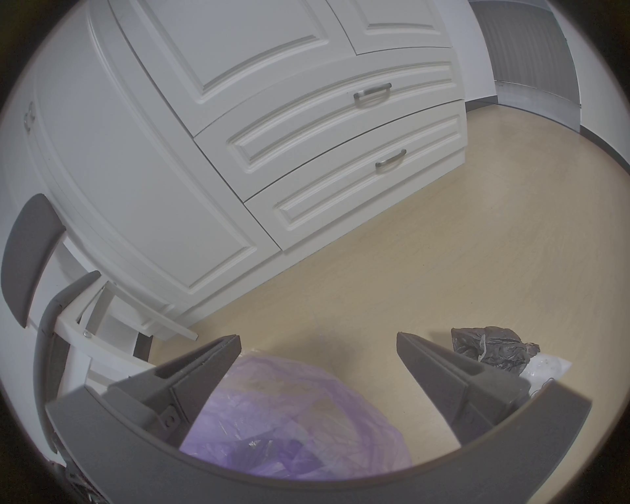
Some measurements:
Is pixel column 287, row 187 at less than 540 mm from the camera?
yep
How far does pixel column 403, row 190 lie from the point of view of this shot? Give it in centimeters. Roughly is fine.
50 cm
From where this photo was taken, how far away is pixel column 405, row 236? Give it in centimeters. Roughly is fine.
44 cm
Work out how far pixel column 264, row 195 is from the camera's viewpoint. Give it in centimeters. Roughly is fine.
38 cm
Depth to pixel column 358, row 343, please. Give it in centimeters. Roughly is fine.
32 cm
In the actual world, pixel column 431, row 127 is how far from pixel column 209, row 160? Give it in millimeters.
616 mm
